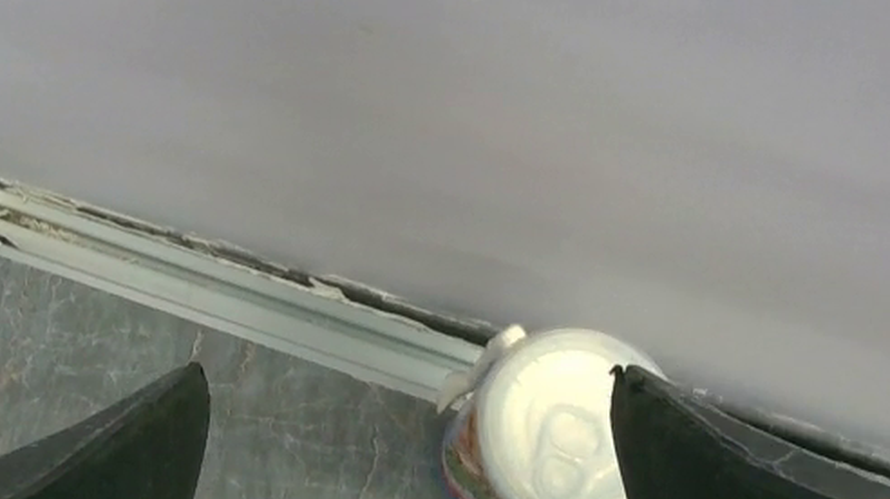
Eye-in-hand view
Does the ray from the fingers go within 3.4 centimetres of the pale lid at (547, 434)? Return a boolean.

False

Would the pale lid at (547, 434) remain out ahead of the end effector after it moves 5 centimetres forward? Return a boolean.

False

